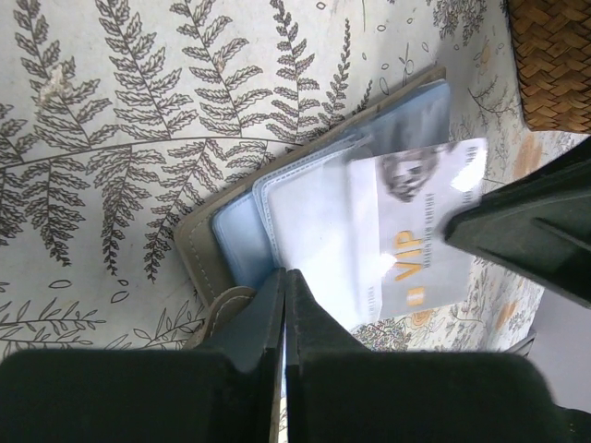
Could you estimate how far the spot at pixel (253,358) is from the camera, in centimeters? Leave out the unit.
7.0
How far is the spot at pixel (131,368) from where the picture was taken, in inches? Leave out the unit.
1.3
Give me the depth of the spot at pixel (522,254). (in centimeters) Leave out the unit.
17.5
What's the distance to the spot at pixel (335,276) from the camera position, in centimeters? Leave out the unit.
16.2
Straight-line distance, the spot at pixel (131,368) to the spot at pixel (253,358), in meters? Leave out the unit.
0.040
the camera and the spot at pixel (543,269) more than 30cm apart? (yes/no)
no
